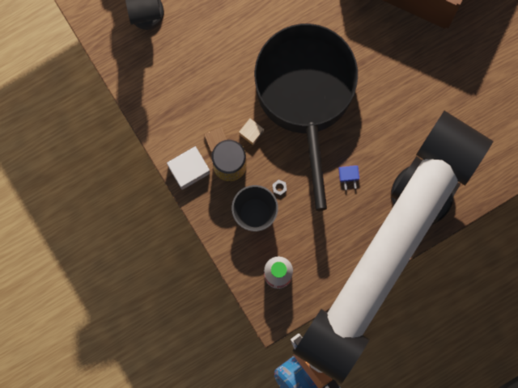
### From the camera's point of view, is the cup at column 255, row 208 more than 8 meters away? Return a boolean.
false

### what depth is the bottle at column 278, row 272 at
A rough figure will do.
About 3.5 meters from the camera.

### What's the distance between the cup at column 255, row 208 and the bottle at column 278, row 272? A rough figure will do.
0.2 meters

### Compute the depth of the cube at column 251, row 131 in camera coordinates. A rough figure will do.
3.6 meters or so.

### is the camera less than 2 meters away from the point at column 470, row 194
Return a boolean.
false

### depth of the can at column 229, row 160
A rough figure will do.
Depth: 3.5 meters.

